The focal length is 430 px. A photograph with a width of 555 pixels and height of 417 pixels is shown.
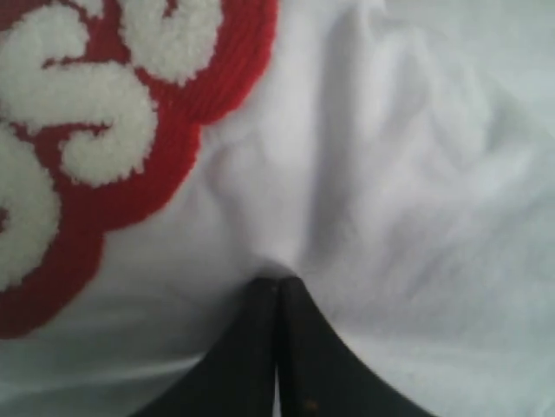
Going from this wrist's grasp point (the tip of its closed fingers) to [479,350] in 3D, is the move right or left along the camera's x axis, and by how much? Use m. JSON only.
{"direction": "right", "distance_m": 0.058}

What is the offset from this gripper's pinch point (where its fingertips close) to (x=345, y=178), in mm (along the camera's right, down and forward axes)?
(20, -36, 1)

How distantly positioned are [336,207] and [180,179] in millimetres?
45

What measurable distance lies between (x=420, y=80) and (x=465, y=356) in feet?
0.26

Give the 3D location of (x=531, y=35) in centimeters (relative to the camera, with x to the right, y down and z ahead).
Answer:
(7.3, -4.5, 12.4)

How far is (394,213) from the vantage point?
0.400 feet

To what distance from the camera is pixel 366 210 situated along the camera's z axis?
0.396ft

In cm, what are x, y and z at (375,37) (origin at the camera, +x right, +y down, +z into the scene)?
(2.8, -4.3, 12.1)

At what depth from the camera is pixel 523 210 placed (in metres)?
0.12

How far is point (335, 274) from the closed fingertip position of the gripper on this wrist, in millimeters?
19

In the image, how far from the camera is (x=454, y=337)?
0.403 feet

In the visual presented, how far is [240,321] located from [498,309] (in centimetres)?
7.7

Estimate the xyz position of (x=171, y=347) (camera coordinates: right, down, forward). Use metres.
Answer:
(-0.029, 0.043, 0.119)

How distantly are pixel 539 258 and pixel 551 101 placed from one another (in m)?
0.04

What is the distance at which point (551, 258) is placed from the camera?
0.396 ft

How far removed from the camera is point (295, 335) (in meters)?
0.09

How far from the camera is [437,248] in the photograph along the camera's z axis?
0.12m

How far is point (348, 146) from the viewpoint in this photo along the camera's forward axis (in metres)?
0.12

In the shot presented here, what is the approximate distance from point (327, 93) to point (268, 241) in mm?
45

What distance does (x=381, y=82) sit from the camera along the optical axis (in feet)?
0.40

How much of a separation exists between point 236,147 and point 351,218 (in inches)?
1.50
